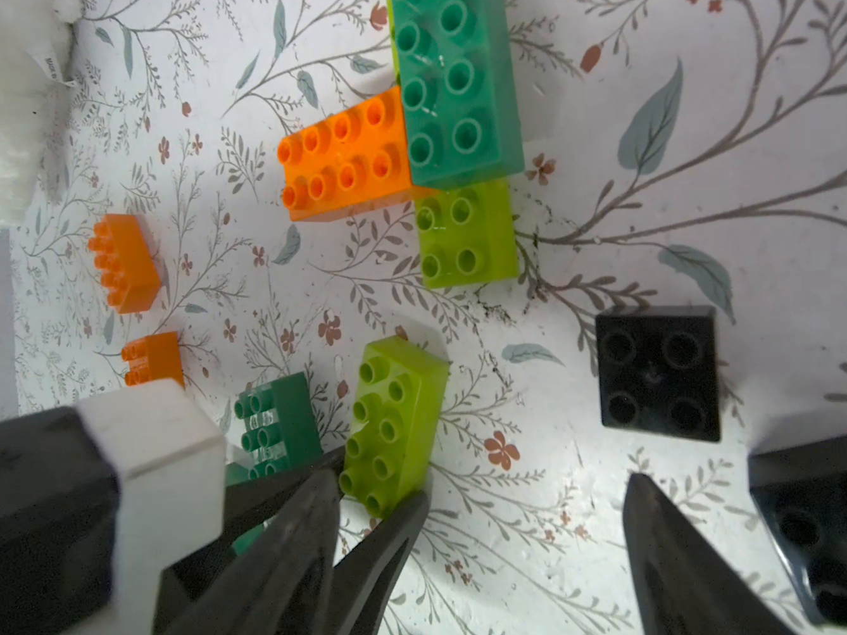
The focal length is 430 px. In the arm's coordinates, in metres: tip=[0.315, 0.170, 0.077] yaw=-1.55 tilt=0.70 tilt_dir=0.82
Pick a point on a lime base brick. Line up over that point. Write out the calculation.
Lime base brick: at (467, 234)
Going straight down, the gripper lands at: (581, 411)
Error right in the picture: about -0.033 m
Error up in the picture: about 0.059 m
Picture right, in the arm's axes = (cos(yaw), sin(yaw)) = (cos(-1.55), sin(-1.55)) = (0.021, -1.000)
Picture up, in the arm's axes = (-sin(yaw), cos(yaw)) = (1.000, 0.021)
Move = error right * picture right + error up * picture up = -0.033 * (0.021, -1.000) + 0.059 * (1.000, 0.021) = (0.058, 0.034) m
Goal = tip + move = (0.315, 0.170) + (0.058, 0.034) = (0.373, 0.204) m
Distance to move = sqrt(0.058^2 + 0.034^2) = 0.067 m
Lined up before the move (within 0.02 m)? 0.067 >= 0.02, so no
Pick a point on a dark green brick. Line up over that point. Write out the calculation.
Dark green brick: at (451, 62)
Going straight down, the gripper lands at: (581, 411)
Error right in the picture: about -0.025 m
Error up in the picture: about 0.106 m
Picture right, in the arm's axes = (cos(yaw), sin(yaw)) = (cos(-1.55), sin(-1.55)) = (0.021, -1.000)
Picture up, in the arm's axes = (-sin(yaw), cos(yaw)) = (1.000, 0.021)
Move = error right * picture right + error up * picture up = -0.025 * (0.021, -1.000) + 0.106 * (1.000, 0.021) = (0.105, 0.027) m
Goal = tip + move = (0.315, 0.170) + (0.105, 0.027) = (0.420, 0.197) m
Distance to move = sqrt(0.105^2 + 0.027^2) = 0.108 m
Lined up before the move (within 0.02 m)? 0.108 >= 0.02, so no
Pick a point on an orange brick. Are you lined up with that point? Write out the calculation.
Orange brick: at (345, 162)
Going straight down, the gripper lands at: (581, 411)
Error right in the picture: about -0.072 m
Error up in the picture: about 0.084 m
Picture right, in the arm's axes = (cos(yaw), sin(yaw)) = (cos(-1.55), sin(-1.55)) = (0.021, -1.000)
Picture up, in the arm's axes = (-sin(yaw), cos(yaw)) = (1.000, 0.021)
Move = error right * picture right + error up * picture up = -0.072 * (0.021, -1.000) + 0.084 * (1.000, 0.021) = (0.082, 0.074) m
Goal = tip + move = (0.315, 0.170) + (0.082, 0.074) = (0.397, 0.244) m
Distance to move = sqrt(0.082^2 + 0.074^2) = 0.110 m
Lined up (within 0.02 m)? 0.110 >= 0.02, so no
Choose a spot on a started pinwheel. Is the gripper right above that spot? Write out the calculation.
Started pinwheel: at (444, 149)
Going straight down, the gripper lands at: (581, 411)
Error right in the picture: about -0.028 m
Error up in the picture: about 0.083 m
Picture right, in the arm's axes = (cos(yaw), sin(yaw)) = (cos(-1.55), sin(-1.55)) = (0.021, -1.000)
Picture up, in the arm's axes = (-sin(yaw), cos(yaw)) = (1.000, 0.021)
Move = error right * picture right + error up * picture up = -0.028 * (0.021, -1.000) + 0.083 * (1.000, 0.021) = (0.082, 0.030) m
Goal = tip + move = (0.315, 0.170) + (0.082, 0.030) = (0.397, 0.200) m
Distance to move = sqrt(0.082^2 + 0.030^2) = 0.087 m
Lined up (within 0.02 m)? 0.087 >= 0.02, so no
